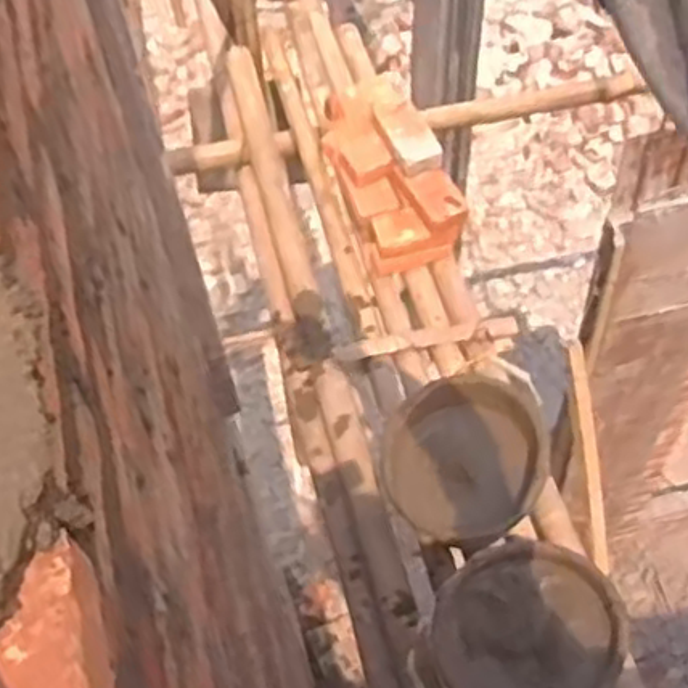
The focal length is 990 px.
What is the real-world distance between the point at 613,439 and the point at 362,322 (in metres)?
0.976

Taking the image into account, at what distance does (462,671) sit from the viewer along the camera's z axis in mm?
1314

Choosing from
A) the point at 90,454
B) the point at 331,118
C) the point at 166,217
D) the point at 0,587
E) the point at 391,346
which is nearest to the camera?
the point at 0,587

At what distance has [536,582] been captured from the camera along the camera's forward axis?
4.484 feet

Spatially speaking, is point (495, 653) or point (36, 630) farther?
point (495, 653)

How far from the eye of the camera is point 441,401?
1533mm

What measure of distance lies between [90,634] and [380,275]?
1549 mm

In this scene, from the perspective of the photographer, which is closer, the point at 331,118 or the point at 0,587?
the point at 0,587

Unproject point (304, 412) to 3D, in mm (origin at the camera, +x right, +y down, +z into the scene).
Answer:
(-68, 122, 1755)

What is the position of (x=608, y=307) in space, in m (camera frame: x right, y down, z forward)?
(0.595, -0.082, 2.190)

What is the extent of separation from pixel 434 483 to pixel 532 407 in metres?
0.194

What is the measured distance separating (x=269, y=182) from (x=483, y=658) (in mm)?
1028

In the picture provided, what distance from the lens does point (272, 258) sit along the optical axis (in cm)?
195.0

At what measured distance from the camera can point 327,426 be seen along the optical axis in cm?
170.8

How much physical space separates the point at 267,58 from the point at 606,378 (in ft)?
3.439

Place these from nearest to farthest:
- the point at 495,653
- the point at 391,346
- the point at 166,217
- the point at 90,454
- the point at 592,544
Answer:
the point at 90,454, the point at 495,653, the point at 166,217, the point at 391,346, the point at 592,544

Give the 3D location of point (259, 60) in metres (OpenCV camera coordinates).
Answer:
(-0.168, -0.583, 2.174)

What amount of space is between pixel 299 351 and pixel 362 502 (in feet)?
0.996

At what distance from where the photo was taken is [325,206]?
6.456ft

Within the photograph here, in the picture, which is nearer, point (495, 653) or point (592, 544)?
point (495, 653)

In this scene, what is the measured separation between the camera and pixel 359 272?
1.889m

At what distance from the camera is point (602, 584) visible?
4.423 ft

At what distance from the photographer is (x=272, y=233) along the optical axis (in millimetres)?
1933
